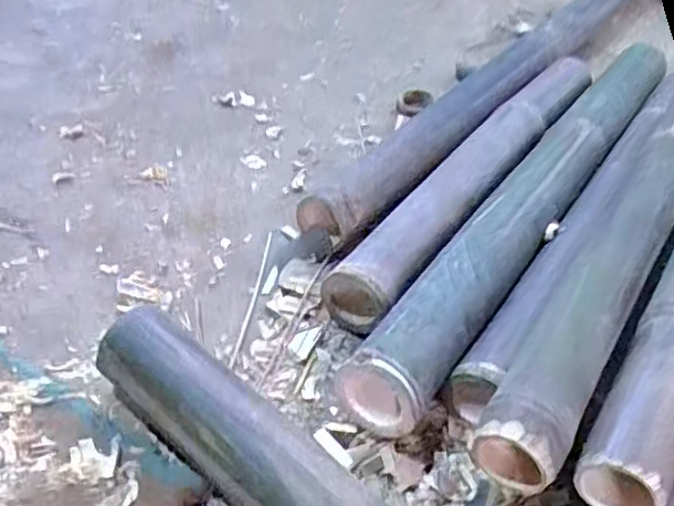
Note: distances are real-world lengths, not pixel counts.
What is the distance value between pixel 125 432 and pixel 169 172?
0.354 m

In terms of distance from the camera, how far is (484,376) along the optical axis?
606 millimetres

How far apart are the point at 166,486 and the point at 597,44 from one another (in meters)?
1.067

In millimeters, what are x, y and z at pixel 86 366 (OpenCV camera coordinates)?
(-234, 106, 656)

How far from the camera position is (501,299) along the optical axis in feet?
2.253

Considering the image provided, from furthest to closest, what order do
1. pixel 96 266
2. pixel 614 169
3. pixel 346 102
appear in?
1. pixel 346 102
2. pixel 614 169
3. pixel 96 266

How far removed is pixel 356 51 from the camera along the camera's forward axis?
42.25 inches

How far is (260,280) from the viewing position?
0.748m

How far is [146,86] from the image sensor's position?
3.254ft

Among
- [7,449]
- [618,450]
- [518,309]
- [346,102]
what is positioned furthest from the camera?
[346,102]

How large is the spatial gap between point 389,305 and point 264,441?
0.183 m

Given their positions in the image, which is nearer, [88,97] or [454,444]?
[454,444]

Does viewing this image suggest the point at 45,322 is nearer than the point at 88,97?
Yes

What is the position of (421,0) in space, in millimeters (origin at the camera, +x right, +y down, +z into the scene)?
(151, -451, 1255)

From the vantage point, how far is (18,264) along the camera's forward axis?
2.392 feet

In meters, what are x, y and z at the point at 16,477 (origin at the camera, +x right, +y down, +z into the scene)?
(-0.261, 0.183, 0.570)

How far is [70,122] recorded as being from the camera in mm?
905

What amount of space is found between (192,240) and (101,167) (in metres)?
0.167

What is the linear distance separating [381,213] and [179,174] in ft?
0.850

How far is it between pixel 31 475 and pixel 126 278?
0.221 m

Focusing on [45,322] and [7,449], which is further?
[45,322]

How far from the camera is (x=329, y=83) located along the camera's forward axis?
1.031m

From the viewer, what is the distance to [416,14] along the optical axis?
1217 millimetres
